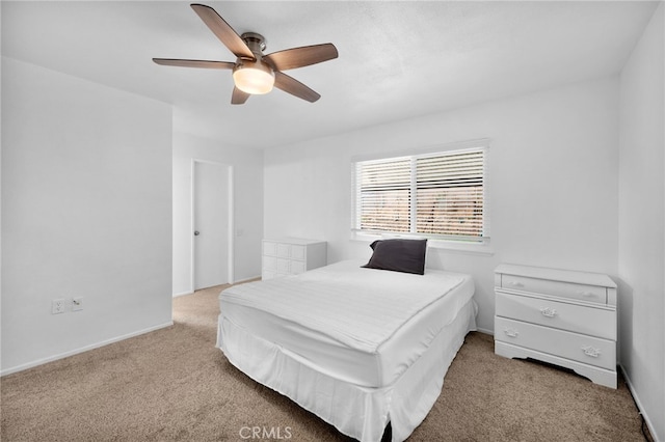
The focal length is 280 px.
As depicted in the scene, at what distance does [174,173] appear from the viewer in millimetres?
4250

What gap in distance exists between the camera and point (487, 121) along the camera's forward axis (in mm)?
2982

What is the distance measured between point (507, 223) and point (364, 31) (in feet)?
7.47

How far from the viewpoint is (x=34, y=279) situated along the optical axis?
7.60ft

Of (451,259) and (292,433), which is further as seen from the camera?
(451,259)

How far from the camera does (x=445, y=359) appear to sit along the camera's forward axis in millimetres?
2189

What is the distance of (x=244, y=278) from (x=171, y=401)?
3.30 metres

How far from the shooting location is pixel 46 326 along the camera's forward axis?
2.37 meters

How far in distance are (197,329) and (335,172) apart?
272 cm

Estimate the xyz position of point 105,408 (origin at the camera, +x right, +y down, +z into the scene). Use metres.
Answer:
(-1.46, 1.21, 1.82)

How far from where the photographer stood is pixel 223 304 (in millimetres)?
2322

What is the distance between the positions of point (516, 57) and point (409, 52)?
837mm

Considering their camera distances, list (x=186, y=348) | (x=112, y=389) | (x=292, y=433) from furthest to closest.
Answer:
(x=186, y=348), (x=112, y=389), (x=292, y=433)

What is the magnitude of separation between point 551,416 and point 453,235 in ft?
5.96

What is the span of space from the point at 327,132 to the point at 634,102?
3.13 m

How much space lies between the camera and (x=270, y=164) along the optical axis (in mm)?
5262

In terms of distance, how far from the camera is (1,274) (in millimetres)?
2166

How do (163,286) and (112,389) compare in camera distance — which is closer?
(112,389)

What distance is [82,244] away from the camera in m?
2.56

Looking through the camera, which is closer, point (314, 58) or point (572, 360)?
point (314, 58)

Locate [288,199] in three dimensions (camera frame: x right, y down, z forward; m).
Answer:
(-0.78, -0.38, 4.98)

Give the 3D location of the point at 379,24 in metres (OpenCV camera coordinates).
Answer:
(0.30, -1.24, 1.78)

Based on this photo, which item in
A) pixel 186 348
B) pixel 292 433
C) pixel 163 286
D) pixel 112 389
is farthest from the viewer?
pixel 163 286
